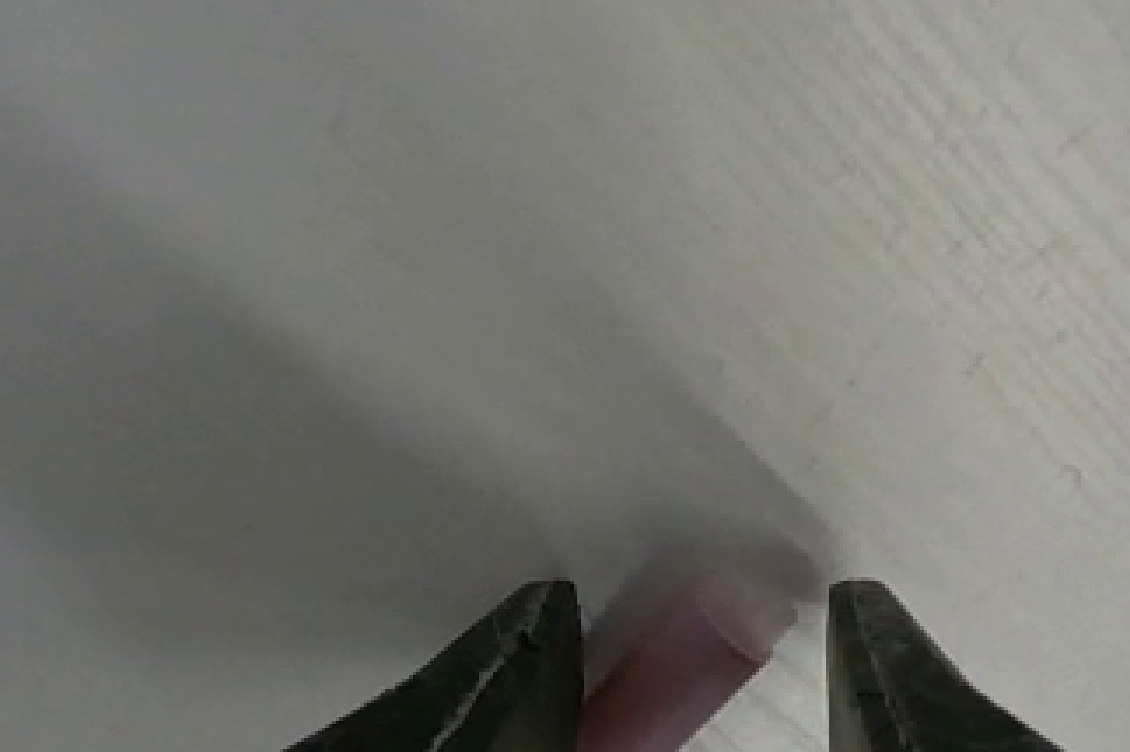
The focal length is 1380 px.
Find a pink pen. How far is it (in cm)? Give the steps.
Position in the image: (673, 655)
Edge pixels: (601, 647), (690, 736)
Span in the image = √((690 − 601)² + (736 − 647)²) = 126 px
Actual span ≈ 1.4 cm
Distance = focal length × actual span ÷ span in the image = 1380 × 1.4 ÷ 126 = 15.3 cm
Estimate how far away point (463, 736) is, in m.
0.10
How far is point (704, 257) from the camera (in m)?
0.13
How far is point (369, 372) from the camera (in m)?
0.13
